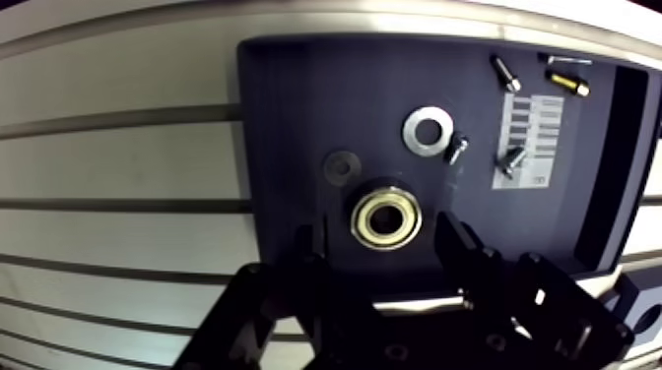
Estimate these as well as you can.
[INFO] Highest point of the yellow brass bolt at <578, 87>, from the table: 17 mm
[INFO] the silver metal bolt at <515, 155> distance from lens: 167 mm
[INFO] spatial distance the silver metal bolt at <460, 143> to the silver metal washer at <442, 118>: 14 mm
